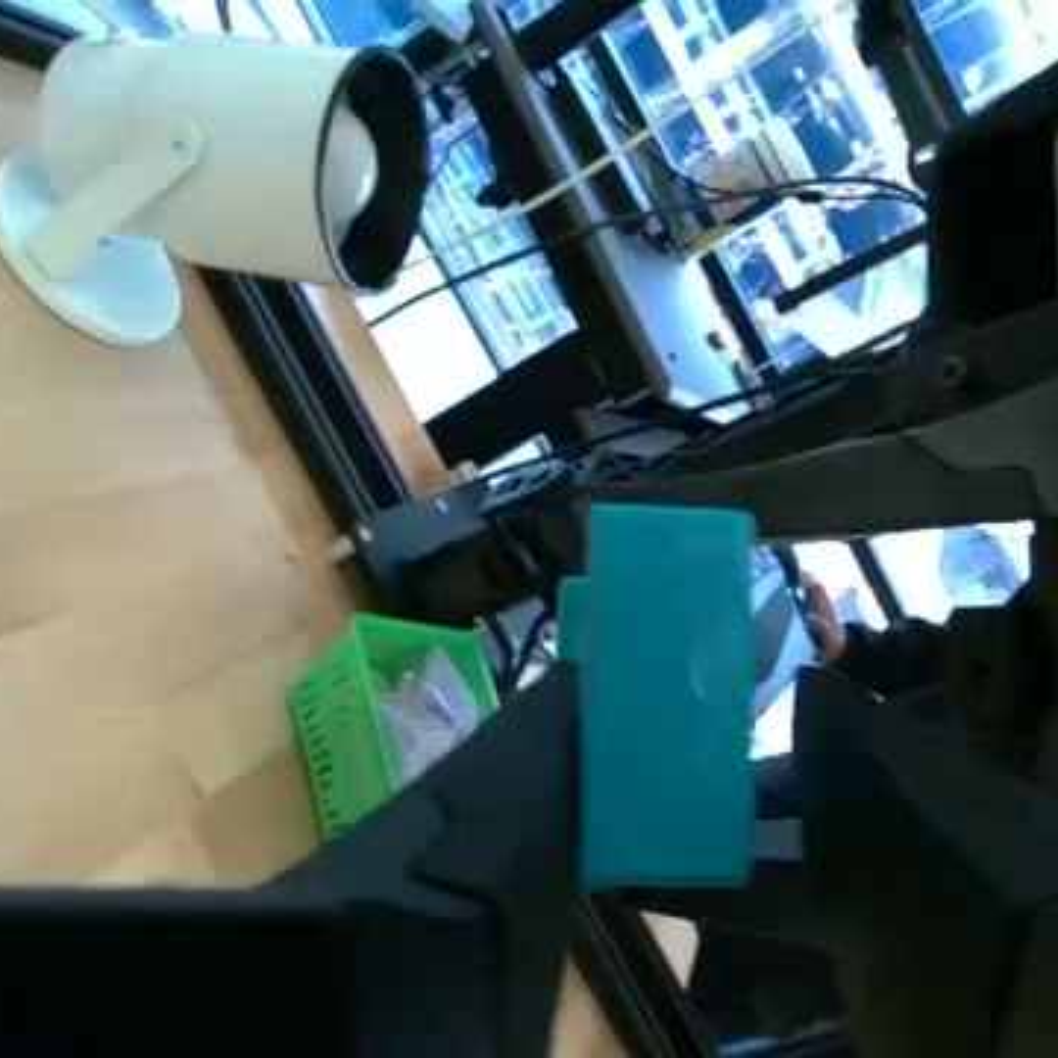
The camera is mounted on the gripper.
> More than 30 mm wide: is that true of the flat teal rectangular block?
Nope
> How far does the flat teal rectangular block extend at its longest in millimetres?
Approximately 36 mm
